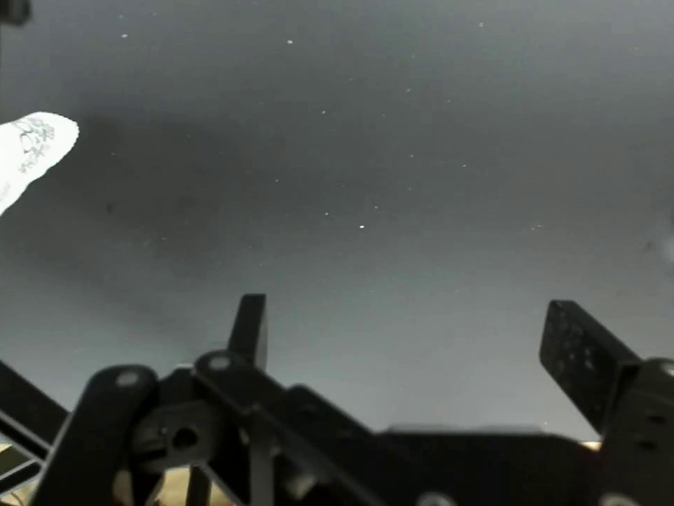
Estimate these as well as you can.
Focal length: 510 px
The estimated depth of the surface at (120, 150) from the camera is 426 millimeters.
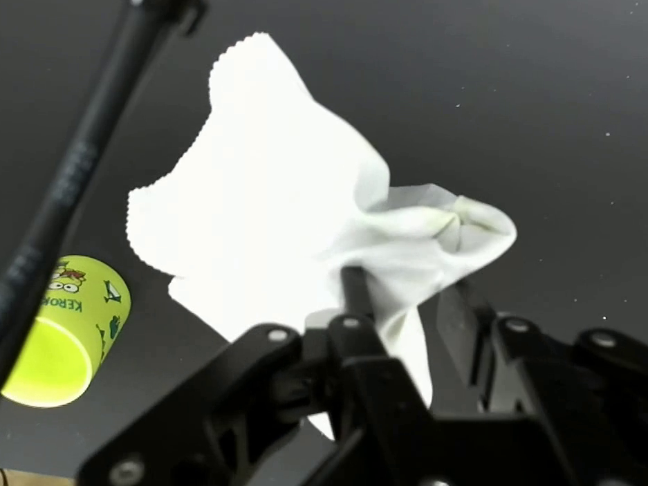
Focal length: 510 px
The estimated depth of the cloth @ (270, 180) from the camera is 180 millimeters.
